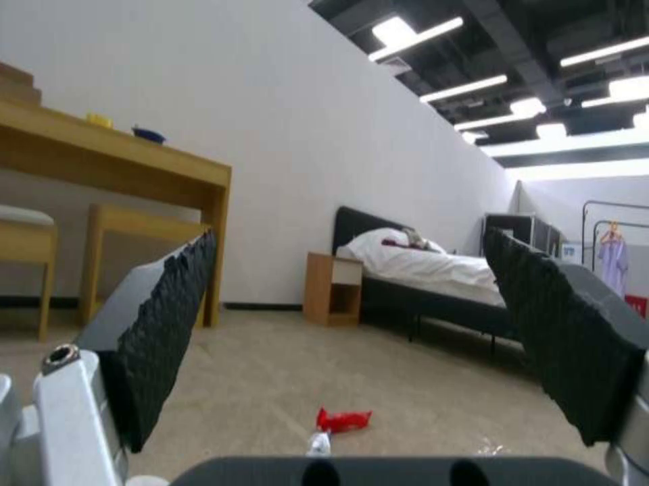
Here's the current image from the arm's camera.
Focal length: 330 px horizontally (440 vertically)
Distance to pixel x=475, y=197 exceeds distance to pixel x=391, y=294 by how much?
A) 2.5 meters
B) 1.2 meters
Answer:
A
Depth to pixel x=284, y=249, please.
A) 2.9 meters
B) 1.9 meters
Answer:
A
Depth to pixel x=499, y=348, please.
A) 6.7 meters
B) 2.8 meters
C) 4.3 meters
Answer:
B
whats closer to the camera pixel x=356, y=138 or pixel x=264, y=48
A) pixel x=356, y=138
B) pixel x=264, y=48
Answer:
B
